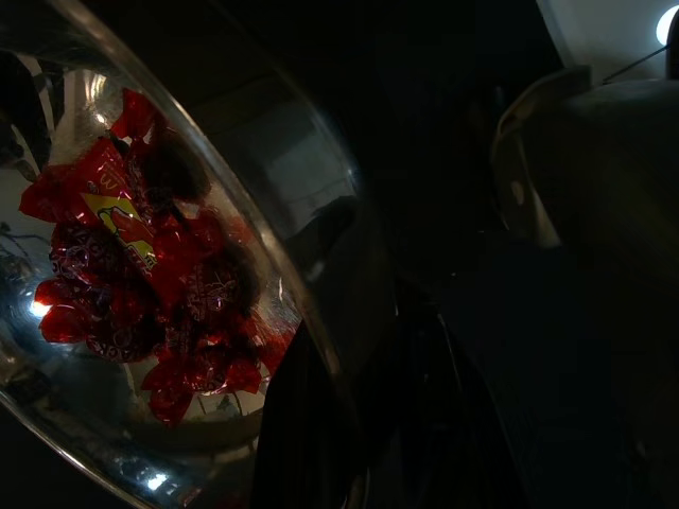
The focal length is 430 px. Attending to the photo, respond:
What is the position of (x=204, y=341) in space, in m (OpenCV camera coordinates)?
(-0.061, 0.039, 0.189)

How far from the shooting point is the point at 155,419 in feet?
0.621

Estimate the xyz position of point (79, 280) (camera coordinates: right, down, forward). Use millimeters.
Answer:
(-112, 11, 180)

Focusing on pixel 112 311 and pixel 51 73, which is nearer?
pixel 51 73

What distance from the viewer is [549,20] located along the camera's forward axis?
0.591 m

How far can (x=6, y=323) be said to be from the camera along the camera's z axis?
19.1cm

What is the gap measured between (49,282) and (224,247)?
79mm

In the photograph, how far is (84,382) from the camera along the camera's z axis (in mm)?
195

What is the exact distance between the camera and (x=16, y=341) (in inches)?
7.64

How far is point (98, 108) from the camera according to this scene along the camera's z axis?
0.441ft

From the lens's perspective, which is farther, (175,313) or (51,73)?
(175,313)

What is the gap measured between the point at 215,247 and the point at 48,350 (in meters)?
0.109

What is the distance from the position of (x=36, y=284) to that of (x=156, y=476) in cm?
10.1

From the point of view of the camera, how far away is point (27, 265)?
0.177m

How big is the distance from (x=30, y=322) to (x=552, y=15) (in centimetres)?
69.7

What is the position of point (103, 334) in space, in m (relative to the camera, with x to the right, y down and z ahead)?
(-0.105, 0.035, 0.185)

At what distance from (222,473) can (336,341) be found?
149 mm

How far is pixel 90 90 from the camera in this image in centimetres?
13.0

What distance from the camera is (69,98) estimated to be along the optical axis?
133mm

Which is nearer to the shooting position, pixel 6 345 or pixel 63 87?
pixel 63 87

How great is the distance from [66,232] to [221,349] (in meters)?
0.079
